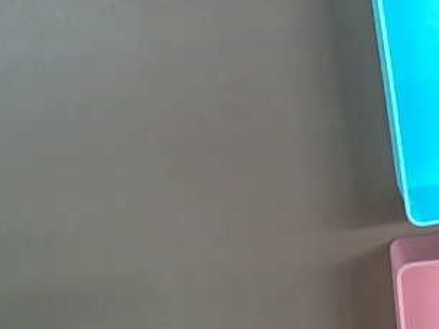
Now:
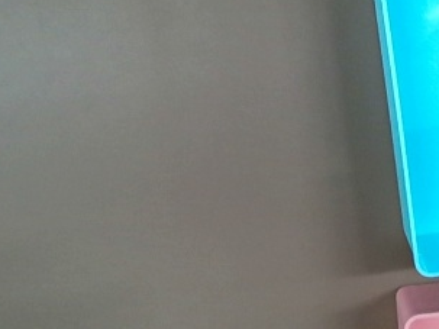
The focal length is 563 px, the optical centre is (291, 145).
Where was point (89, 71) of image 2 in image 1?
[80, 30]
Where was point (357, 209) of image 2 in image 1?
[350, 163]
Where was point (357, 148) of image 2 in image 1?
[349, 102]
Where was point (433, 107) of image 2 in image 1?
[425, 60]
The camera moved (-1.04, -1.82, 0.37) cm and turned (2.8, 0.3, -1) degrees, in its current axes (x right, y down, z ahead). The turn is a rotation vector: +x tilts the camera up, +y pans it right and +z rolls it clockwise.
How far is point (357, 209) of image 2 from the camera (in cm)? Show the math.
Same point in image 1: (350, 163)
Lens distortion: small
With the camera's turn undone = (350, 163) rotated by (-2.8, -0.3, 1) degrees = (347, 192)
Parallax in y = 192 − 209 = -17 px
Pixels from centre = 192 − 145 = 47 px
Depth = (focal length × move down − pixels from centre × move ahead) / parallax = (563 × (-1.82) − 47 × 0.37) / (-17) = (-1024.66 − 17.39) / (-17) = -1042.05 / (-17) = 61.3 cm
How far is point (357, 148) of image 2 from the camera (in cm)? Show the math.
Same point in image 1: (349, 102)
Lens distortion: small
With the camera's turn undone = (349, 102) rotated by (-2.8, -0.3, 1) degrees = (346, 131)
Parallax in y = 131 − 148 = -17 px
Pixels from centre = 131 − 145 = -14 px
Depth = (focal length × move down − pixels from centre × move ahead) / parallax = (563 × (-1.82) − (-14) × 0.37) / (-17) = (-1024.66 − (-5.18)) / (-17) = -1019.48 / (-17) = 60.0 cm
